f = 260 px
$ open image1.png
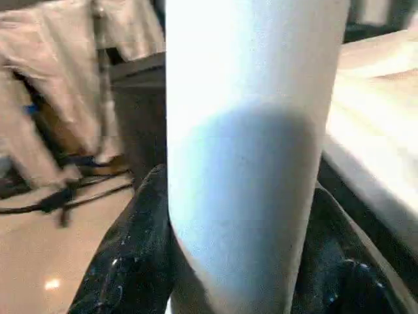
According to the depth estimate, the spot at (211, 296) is 7.3cm from the camera.
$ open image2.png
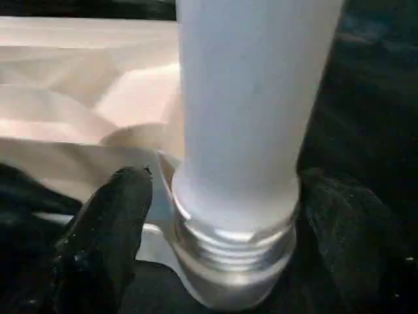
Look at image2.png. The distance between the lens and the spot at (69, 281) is 5.3cm.
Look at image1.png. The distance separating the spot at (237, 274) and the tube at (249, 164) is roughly 3.2cm.
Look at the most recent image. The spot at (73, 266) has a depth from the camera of 5.4cm.
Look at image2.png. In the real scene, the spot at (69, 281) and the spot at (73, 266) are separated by 0.3cm, point to point.
